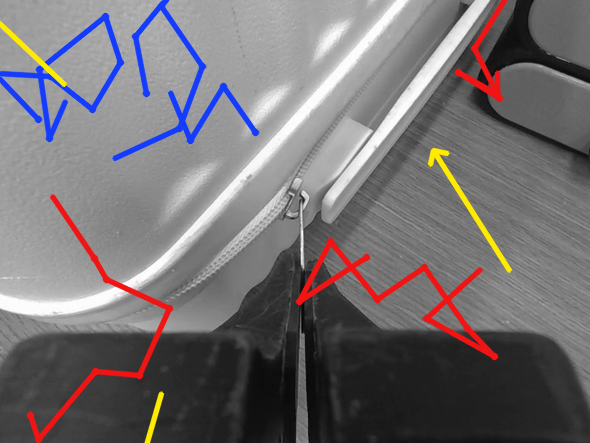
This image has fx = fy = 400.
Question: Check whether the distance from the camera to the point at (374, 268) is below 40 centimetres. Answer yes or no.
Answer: Yes

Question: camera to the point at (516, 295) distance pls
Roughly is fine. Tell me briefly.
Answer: It's 24 centimetres away.

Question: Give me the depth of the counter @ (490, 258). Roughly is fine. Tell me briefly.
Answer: 25 centimetres from the camera.

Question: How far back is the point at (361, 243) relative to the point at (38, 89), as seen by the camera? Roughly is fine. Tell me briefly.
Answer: It's 19 centimetres farther away.

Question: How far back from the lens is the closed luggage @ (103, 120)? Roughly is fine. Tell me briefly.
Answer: 8 centimetres or so.

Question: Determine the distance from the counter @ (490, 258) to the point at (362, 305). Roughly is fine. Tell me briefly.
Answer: That's roughly 9 centimetres.

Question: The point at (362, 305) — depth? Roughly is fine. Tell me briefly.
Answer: 24 centimetres or so.

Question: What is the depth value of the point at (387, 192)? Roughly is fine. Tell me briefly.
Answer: The depth is 27 centimetres.

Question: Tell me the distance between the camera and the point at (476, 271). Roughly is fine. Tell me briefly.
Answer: Estimated at 25 centimetres.

